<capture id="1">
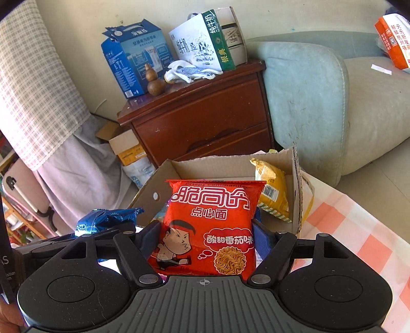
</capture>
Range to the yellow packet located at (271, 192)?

Around 0.271 metres.

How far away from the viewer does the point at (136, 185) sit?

Around 0.851 metres.

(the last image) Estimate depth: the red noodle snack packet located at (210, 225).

Around 0.122 metres.

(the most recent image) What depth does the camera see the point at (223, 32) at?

Around 0.432 metres.

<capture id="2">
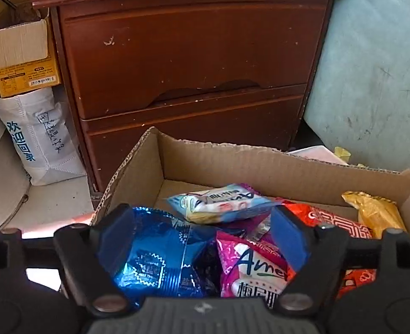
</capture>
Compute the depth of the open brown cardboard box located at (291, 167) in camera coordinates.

Around 0.292 metres.

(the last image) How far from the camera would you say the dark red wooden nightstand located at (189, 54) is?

Around 0.445 metres.

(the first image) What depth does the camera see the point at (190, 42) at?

Around 0.542 metres.

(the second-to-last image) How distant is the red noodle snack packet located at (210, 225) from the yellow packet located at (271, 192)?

Around 0.176 metres.

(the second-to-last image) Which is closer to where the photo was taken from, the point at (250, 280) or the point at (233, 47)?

The point at (250, 280).

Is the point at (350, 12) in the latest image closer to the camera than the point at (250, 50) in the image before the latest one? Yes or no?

Yes.

